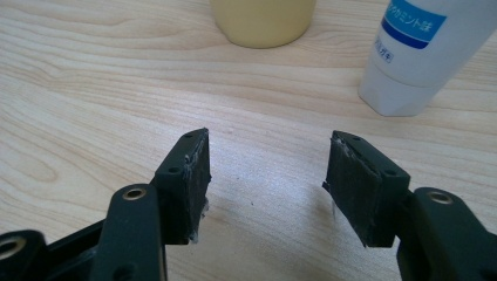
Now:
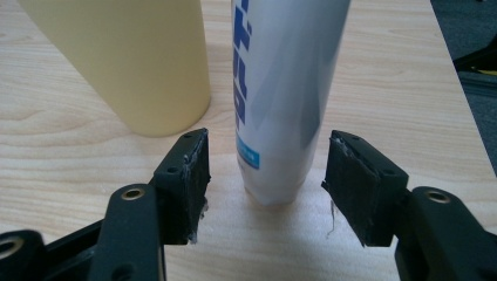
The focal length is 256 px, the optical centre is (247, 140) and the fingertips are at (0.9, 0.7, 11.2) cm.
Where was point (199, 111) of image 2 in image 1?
[300, 29]
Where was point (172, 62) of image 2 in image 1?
out of view
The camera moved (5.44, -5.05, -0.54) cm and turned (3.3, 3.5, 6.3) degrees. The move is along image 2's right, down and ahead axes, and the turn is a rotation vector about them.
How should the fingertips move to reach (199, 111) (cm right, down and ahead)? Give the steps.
In image 1: (300, 29)
Lens distortion: small
Without the rotation = (300, 29) rotated by (-3.3, -3.5, -6.3) degrees = (272, 43)
Shift in x = 272 - 199 = 73 px
Pixels from centre = 272 - 247 = 25 px
Depth = (focal length * move right - pixels from centre * move ahead) / shift = (256 * 5.44 - 25 * (-0.54)) / 73 = (1392.64 - (-13.5)) / 73 = 1406.14 / 73 = 19.3 cm
Right of the camera = (x - centre x) * depth / focal length = (199 - 247) * 19.3 / 256 = -3.6 cm
Down from the camera = (y - centre y) * depth / focal length = (111 - 140) * 19.3 / 256 = -2.2 cm
From the fingertips = (right, down, depth) - fingertips = (-3.6, -2.2, 19.3) - (0.9, 0.7, 11.2) = (-4.5, -2.9, 8.1) cm
Between the fingers? no
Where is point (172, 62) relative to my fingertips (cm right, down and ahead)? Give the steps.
In image 1: out of view, so can't triangulate
Estimated depth: about 13.6 cm
Right of the camera = (x - centre x) * depth / focal length = (172 - 247) * 13.6 / 256 = -4.0 cm
Down from the camera = (y - centre y) * depth / focal length = (62 - 140) * 13.6 / 256 = -4.1 cm
From the fingertips = (right, down, depth) - fingertips = (-4.0, -4.1, 13.6) - (0.9, 0.7, 11.2) = (-4.9, -4.8, 2.4) cm
Between the fingers? no
